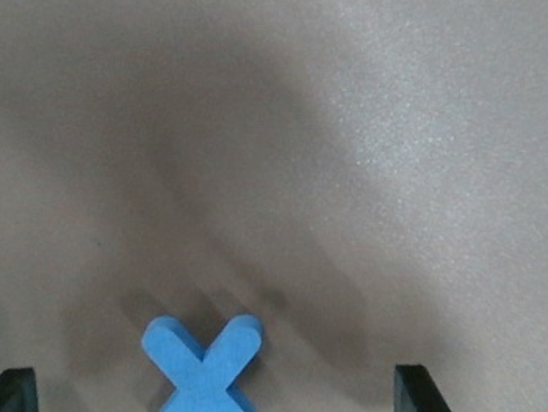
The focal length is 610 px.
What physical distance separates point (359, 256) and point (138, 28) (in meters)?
0.08

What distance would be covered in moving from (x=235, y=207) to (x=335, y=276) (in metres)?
0.03

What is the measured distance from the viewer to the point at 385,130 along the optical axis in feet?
0.47

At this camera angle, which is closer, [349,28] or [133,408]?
[349,28]

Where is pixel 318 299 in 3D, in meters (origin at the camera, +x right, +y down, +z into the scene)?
(0.011, 0.023, 0.154)

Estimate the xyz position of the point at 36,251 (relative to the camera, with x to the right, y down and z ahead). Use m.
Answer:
(-0.058, 0.011, 0.148)

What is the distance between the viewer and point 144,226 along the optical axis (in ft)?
0.48

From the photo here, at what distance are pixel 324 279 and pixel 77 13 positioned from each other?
87mm

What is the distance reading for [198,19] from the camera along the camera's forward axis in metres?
0.14

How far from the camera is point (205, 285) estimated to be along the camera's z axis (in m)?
0.15

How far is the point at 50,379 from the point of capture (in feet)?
0.51

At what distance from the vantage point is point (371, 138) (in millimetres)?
145

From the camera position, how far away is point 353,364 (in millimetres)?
159

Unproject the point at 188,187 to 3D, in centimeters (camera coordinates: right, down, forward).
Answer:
(-2.1, -0.5, 14.6)

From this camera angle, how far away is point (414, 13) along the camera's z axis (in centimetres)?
13.9

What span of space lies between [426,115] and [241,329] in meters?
0.07

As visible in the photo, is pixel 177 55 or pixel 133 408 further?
pixel 133 408

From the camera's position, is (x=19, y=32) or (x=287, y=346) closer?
(x=19, y=32)

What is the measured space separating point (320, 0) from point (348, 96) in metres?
0.02

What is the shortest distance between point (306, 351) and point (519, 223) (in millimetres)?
62

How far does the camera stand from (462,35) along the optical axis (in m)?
0.14
